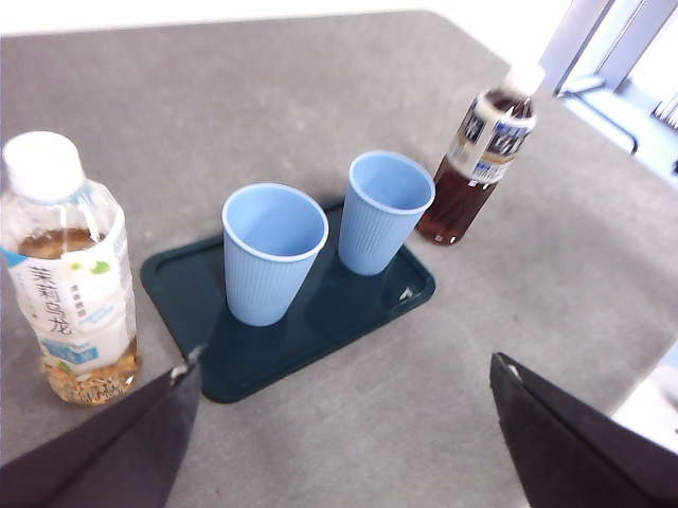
**Question:** If someone blew on the bottle near 65,238 from the side facing away from the middle of the photo, which way would it drift in the image, right or left?
**Answer:** Right.

**Question:** Should a hand pushing the white cap near 46,174 toward the gripper rest on its left side, camera's view?
**Answer:** Yes.

**Question:** Would rotating the camera to the right push the bottle near 65,238 further from the centre of view?
**Answer:** Yes.

